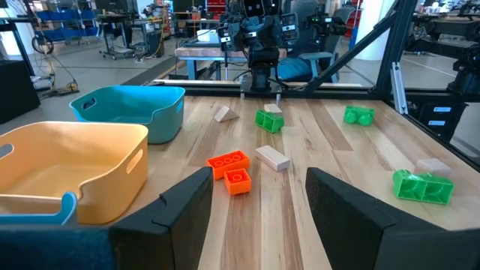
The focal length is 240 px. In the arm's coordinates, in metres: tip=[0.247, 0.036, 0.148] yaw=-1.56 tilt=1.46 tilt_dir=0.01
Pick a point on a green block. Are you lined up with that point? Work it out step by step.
Green block: pixel (425, 187)
Spot straight below the gripper: below the picture
Gap right in the picture ≈ 0.240 m
Gap up in the picture ≈ 0.174 m
Picture right, in the arm's axes = (cos(yaw), sin(yaw)) = (cos(-1.56), sin(-1.56)) = (0.011, -1.000)
Picture up, in the arm's axes = (-sin(yaw), cos(yaw)) = (1.000, 0.011)
Move = gap right * picture right + gap up * picture up = 0.240 * (0.011, -1.000) + 0.174 * (1.000, 0.011) = (0.177, -0.238) m
Goal = tip + move = (0.247, 0.036) + (0.177, -0.238) = (0.424, -0.202) m
Distance to move = sqrt(0.177^2 + (-0.238)^2) = 0.297 m
Lined up (within 0.02 m)? 0.297 >= 0.02, so no
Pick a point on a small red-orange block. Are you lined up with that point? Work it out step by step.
Small red-orange block: pixel (237, 178)
Spot straight below the gripper: below the picture
Gap right in the picture ≈ -0.019 m
Gap up in the picture ≈ 0.207 m
Picture right, in the arm's axes = (cos(yaw), sin(yaw)) = (cos(-1.56), sin(-1.56)) = (0.011, -1.000)
Picture up, in the arm's axes = (-sin(yaw), cos(yaw)) = (1.000, 0.011)
Move = gap right * picture right + gap up * picture up = -0.019 * (0.011, -1.000) + 0.207 * (1.000, 0.011) = (0.207, 0.021) m
Goal = tip + move = (0.247, 0.036) + (0.207, 0.021) = (0.454, 0.057) m
Distance to move = sqrt(0.207^2 + 0.021^2) = 0.208 m
Lined up (within 0.02 m)? 0.208 >= 0.02, so no
